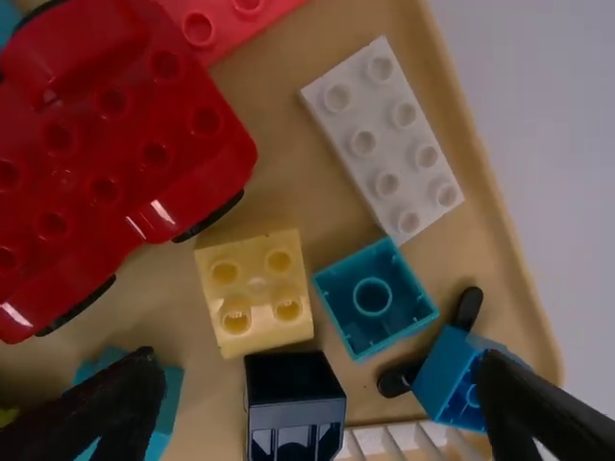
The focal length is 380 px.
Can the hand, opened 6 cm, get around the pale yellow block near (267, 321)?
Yep.

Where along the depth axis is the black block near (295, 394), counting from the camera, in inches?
5.0

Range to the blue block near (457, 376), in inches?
5.5

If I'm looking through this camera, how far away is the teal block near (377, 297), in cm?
13.4

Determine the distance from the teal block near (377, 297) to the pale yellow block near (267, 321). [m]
0.040

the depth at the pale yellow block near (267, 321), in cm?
12.4

